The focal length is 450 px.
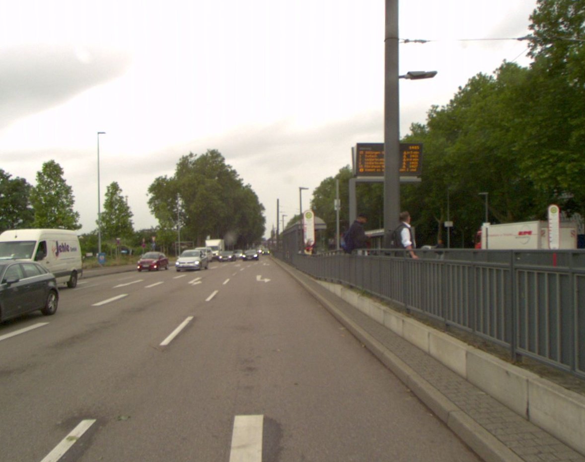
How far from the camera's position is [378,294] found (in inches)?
323

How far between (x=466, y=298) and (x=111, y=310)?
1019 cm

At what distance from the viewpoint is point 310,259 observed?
19.6 meters

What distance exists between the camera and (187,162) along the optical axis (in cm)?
7369

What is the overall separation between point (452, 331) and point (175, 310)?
8.47 metres

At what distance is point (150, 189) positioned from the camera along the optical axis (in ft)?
257

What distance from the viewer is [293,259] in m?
31.0

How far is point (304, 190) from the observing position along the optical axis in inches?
995

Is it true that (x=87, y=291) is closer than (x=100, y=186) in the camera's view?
Yes

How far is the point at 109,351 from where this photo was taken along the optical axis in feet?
23.7

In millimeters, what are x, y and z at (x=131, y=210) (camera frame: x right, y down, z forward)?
(-17067, -2145, 46037)

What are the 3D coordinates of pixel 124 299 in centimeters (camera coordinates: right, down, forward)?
(-567, 230, 1454)

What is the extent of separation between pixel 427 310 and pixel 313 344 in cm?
227

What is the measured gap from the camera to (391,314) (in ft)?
25.3

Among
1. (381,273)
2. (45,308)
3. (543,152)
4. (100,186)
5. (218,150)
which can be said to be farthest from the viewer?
(218,150)

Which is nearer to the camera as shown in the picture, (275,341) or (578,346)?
(578,346)

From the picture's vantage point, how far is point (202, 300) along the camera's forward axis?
45.4ft

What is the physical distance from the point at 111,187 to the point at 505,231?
3657 cm

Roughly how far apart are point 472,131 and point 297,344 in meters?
44.7

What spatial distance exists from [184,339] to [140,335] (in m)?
1.17

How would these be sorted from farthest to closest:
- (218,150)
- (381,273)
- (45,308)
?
1. (218,150)
2. (45,308)
3. (381,273)

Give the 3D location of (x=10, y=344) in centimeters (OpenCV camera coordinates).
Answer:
(-530, 211, 792)

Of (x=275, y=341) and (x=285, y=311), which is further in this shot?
(x=285, y=311)
